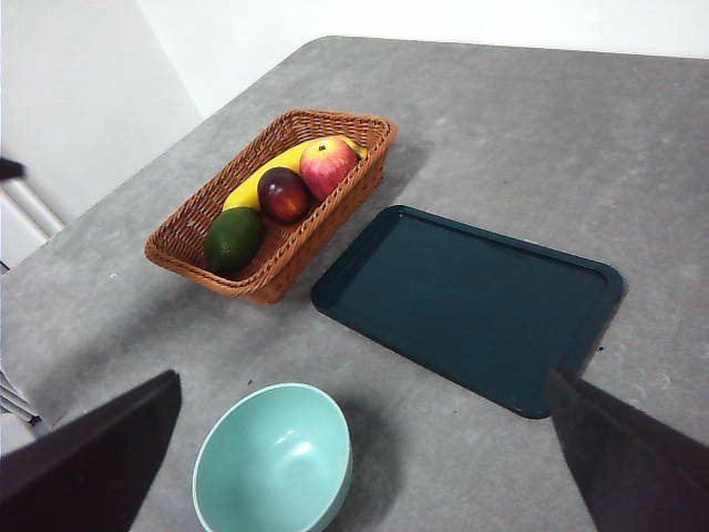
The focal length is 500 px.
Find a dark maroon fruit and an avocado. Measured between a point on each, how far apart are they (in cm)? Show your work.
Dark maroon fruit: pixel (284, 194), depth ≈ 56.5 cm
Avocado: pixel (235, 241), depth ≈ 54.1 cm
Offset in the image plane ≈ 7.3 cm
Depth offset = 56.5 − 54.1 = 2.4 cm
Straight-line distance = √(offset in the image plane² + depth offset²) = √(7.3² + 2.4²) = 7.7 cm
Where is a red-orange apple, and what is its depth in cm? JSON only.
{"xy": [328, 166], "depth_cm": 56.5}
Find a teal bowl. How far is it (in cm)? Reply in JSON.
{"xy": [273, 461], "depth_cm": 40.7}
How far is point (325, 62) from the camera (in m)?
0.906
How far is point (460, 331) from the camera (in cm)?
44.4
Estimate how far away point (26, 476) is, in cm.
7.6
